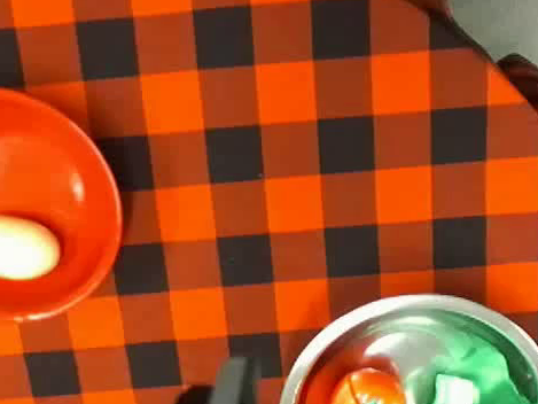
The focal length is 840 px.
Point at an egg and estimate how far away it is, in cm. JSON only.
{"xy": [14, 249], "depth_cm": 58.6}
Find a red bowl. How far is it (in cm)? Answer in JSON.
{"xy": [22, 166], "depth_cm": 61.3}
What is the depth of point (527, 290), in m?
0.642
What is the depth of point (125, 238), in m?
0.631
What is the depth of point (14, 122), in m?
0.586
